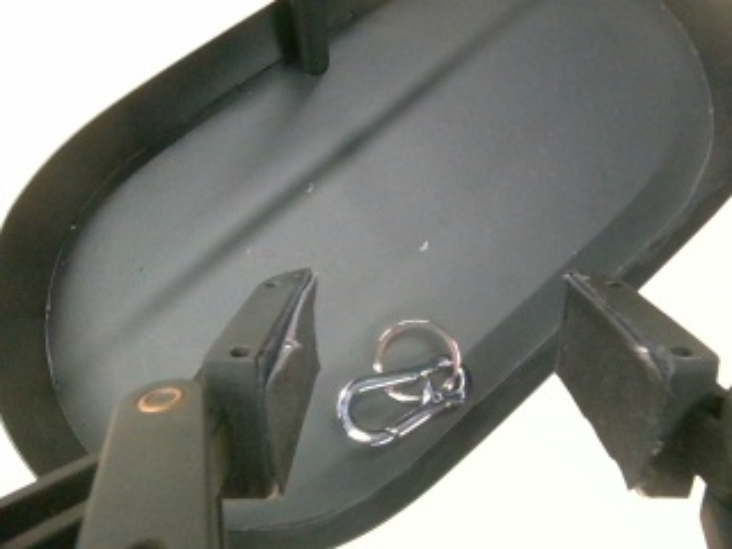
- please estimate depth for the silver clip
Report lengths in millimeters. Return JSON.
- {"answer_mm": 176}
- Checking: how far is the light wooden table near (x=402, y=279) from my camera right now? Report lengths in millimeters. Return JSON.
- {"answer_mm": null}
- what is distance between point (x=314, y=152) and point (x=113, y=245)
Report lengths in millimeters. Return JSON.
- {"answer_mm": 80}
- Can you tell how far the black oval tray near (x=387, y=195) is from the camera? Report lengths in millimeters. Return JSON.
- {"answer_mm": 192}
